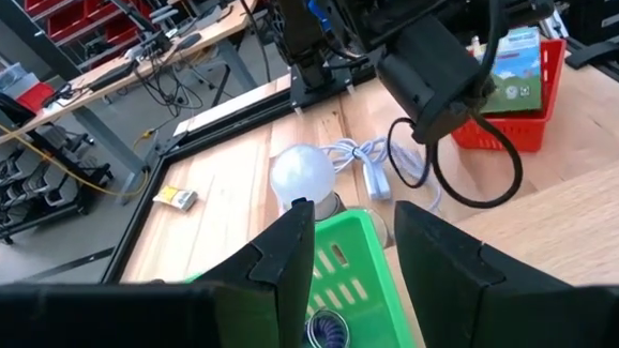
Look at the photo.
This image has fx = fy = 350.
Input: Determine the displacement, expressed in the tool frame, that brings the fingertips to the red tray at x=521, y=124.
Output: right by 7.5 inches, down by 1.3 inches and forward by 9.8 inches
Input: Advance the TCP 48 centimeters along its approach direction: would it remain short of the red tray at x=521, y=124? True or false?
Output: false
